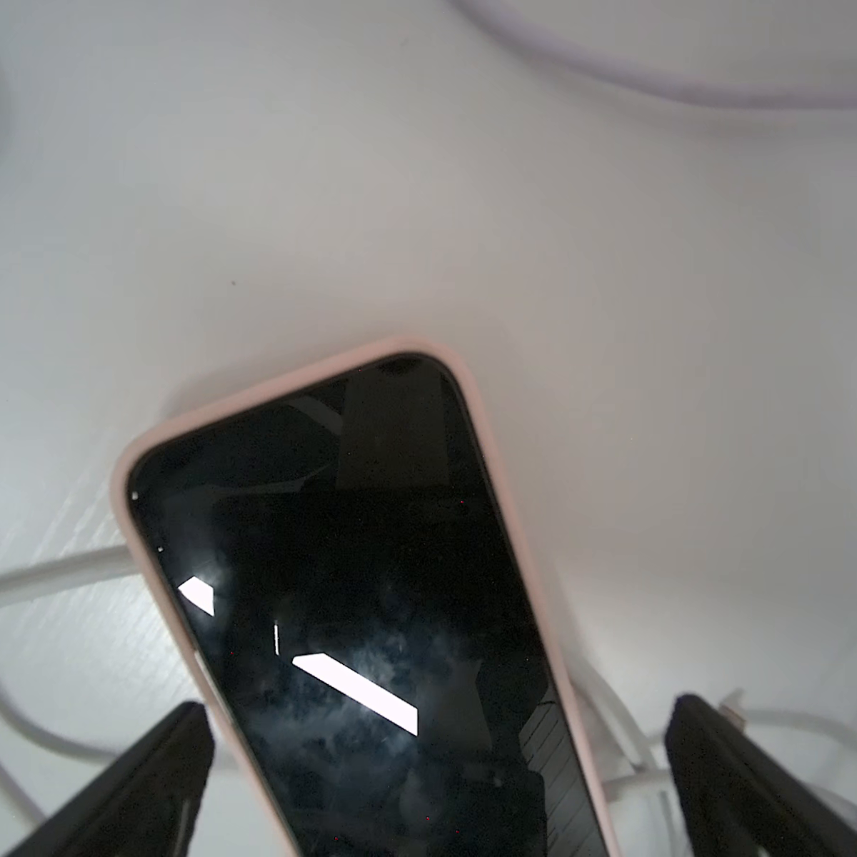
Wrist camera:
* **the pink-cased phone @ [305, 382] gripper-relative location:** 2.9 cm left, 5.3 cm up and 3.2 cm forward
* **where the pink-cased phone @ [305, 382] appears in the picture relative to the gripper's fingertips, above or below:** above
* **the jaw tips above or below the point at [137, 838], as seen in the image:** above
